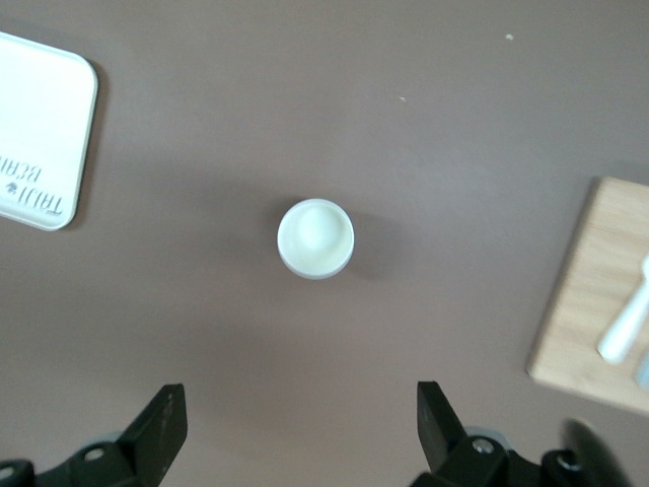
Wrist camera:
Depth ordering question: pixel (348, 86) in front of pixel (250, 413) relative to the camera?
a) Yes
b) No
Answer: a
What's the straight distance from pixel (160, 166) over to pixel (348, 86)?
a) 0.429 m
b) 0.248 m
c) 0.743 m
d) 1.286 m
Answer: b
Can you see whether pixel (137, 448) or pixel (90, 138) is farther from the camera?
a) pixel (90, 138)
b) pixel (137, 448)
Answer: a
